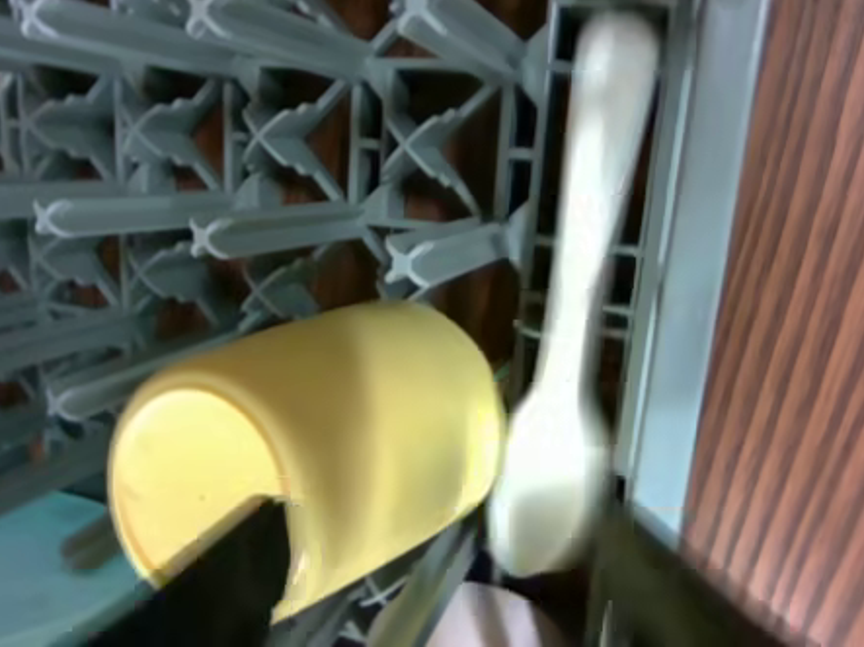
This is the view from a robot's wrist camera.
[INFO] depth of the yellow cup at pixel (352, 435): 13.1 centimeters
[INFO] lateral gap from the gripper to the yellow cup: 1.8 centimeters to the left
